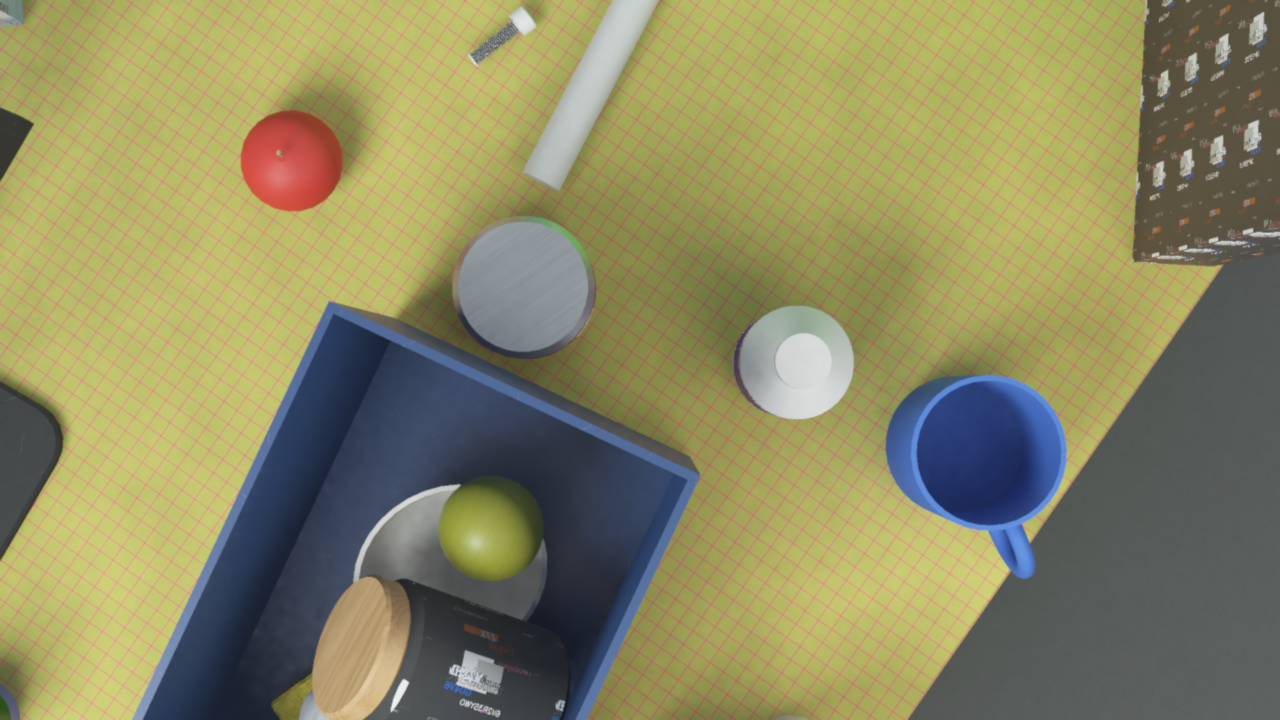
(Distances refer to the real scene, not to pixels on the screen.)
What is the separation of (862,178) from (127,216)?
451 millimetres

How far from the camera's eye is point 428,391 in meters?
1.08

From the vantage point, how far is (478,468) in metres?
1.08

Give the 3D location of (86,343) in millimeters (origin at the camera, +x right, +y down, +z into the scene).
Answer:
(-339, -10, 1082)

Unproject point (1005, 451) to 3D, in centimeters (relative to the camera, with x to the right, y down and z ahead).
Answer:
(22.2, 5.6, 107.4)

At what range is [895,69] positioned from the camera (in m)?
1.08

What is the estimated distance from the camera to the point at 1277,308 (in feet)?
5.91

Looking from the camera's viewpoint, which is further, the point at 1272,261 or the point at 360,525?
the point at 1272,261

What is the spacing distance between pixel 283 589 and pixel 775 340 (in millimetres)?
346

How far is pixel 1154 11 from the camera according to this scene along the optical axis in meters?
1.06

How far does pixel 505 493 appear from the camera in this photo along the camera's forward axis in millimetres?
965

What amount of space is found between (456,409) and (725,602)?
0.20m

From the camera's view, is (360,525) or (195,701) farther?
(360,525)

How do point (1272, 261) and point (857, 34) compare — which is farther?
point (1272, 261)

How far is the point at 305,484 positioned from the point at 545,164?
23.6 centimetres

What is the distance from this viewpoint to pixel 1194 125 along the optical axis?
96.8 centimetres

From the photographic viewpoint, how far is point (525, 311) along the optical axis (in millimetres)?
1046
